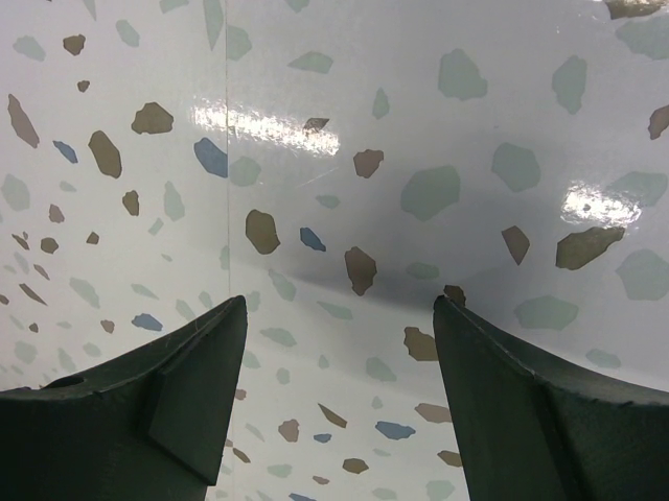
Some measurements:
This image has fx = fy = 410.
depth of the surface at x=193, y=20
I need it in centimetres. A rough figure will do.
That's 13 centimetres.
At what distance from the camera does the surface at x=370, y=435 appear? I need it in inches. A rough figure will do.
Roughly 8 inches from the viewpoint.
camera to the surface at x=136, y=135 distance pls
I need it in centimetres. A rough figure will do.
Depth: 15 centimetres.
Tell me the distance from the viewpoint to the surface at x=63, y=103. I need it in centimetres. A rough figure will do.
Approximately 16 centimetres.
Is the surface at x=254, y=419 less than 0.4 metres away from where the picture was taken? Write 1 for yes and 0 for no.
1
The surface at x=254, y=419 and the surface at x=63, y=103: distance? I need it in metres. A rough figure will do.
The distance is about 0.17 metres.
